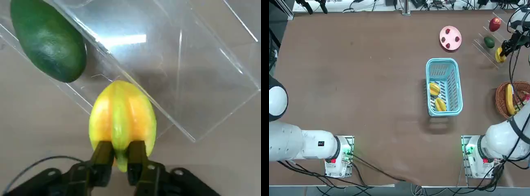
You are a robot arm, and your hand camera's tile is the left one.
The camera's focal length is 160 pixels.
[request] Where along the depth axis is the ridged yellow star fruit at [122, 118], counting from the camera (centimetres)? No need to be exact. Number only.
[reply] 14
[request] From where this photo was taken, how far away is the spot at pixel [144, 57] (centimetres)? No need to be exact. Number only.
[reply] 23
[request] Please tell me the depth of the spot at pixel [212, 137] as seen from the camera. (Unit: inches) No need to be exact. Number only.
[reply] 10
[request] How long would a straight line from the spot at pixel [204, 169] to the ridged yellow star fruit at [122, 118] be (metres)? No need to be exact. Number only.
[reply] 0.21
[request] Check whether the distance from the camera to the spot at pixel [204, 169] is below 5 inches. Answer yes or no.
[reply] No.
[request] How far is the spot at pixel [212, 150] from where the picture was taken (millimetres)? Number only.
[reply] 261
